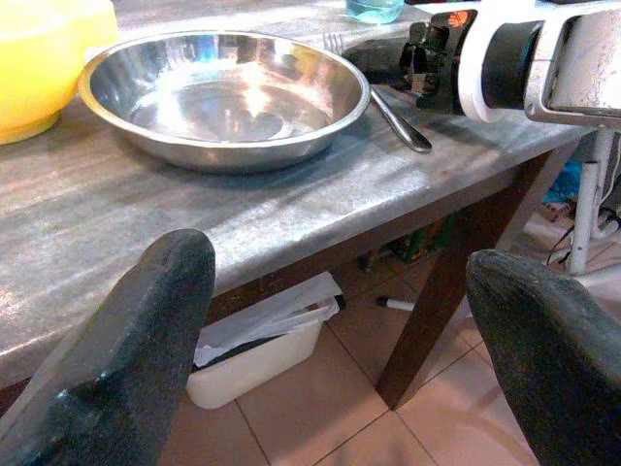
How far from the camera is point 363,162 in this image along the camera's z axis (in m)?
0.238

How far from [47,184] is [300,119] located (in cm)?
14.9

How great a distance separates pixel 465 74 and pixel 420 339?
551 millimetres

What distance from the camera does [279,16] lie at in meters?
0.437

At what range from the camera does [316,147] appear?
21.1 centimetres

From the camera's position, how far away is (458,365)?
0.962 metres

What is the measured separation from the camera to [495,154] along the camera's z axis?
258mm

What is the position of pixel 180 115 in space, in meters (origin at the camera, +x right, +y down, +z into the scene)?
(-0.086, -0.076, 0.251)

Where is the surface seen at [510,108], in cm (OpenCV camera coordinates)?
(11.6, -7.5, 23.4)

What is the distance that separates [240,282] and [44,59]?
0.144 meters

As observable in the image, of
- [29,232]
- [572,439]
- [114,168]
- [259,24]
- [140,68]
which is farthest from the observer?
[259,24]

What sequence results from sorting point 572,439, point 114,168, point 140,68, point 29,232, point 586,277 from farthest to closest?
1. point 586,277
2. point 140,68
3. point 114,168
4. point 29,232
5. point 572,439

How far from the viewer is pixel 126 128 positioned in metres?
0.187

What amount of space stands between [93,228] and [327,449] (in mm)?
778

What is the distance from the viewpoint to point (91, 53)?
0.221 metres

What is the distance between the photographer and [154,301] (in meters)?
0.068

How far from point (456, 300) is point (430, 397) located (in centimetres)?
42.7

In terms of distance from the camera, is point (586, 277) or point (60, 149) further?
point (586, 277)

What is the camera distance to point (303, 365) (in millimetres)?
923

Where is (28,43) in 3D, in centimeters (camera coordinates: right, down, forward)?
(-13.2, -8.7, 17.9)

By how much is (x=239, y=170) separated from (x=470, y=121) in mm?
177

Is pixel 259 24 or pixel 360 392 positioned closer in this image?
pixel 259 24
